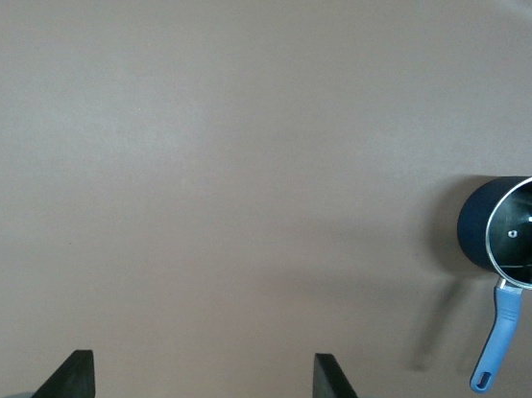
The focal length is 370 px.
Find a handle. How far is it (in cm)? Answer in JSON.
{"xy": [507, 294], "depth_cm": 55.4}
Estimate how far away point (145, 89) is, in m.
0.599
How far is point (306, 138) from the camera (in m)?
0.603
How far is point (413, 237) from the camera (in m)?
0.623
